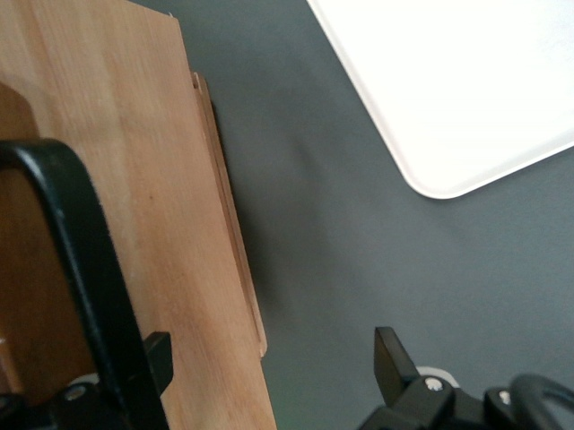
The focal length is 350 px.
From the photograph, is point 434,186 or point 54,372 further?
point 434,186

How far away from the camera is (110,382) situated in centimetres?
9.1

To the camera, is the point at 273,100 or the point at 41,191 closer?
the point at 41,191

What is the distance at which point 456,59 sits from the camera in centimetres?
27.1

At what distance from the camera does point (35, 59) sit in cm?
11.5

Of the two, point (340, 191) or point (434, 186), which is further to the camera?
point (340, 191)

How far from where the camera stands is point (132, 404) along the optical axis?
0.318 ft

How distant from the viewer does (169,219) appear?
0.163 metres

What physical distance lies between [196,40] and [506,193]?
1.108 ft

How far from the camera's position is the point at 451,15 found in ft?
0.870

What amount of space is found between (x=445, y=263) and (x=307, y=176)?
156mm

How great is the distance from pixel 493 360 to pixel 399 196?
0.580ft

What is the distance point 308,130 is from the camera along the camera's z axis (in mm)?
340

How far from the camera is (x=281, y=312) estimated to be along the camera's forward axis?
0.413 m

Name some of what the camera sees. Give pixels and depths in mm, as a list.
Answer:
- beige tray (467, 80): 271 mm
- handle (80, 269): 85 mm

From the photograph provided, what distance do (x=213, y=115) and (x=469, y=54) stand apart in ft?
0.820

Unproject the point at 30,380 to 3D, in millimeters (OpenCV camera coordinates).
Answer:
(-83, 52, 109)

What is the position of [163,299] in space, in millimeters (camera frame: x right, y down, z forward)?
(-57, 38, 153)
